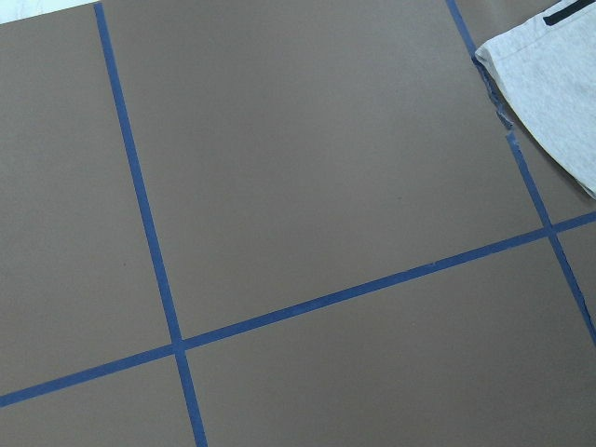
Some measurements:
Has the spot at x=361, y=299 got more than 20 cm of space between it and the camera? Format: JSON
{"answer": true}
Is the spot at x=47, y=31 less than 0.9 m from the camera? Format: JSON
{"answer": true}
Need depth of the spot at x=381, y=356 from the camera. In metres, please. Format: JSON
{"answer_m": 0.428}
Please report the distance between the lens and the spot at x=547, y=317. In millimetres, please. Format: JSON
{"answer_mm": 443}
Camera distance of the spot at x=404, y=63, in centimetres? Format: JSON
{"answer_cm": 49.8}
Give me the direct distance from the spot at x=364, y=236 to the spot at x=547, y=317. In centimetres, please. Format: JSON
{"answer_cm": 20.4}
